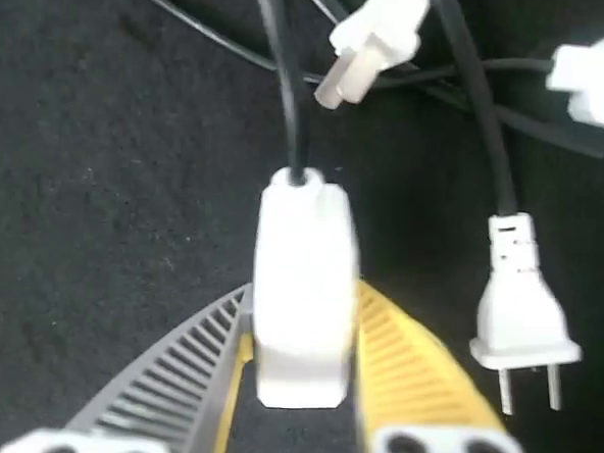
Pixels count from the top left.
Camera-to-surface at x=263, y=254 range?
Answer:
roughly 0.100 meters
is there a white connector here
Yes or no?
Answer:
yes
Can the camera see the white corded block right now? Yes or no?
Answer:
yes
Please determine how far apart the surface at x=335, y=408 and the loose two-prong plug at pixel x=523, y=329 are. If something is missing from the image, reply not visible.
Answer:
roughly 0.060 meters
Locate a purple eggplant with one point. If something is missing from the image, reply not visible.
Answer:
not visible
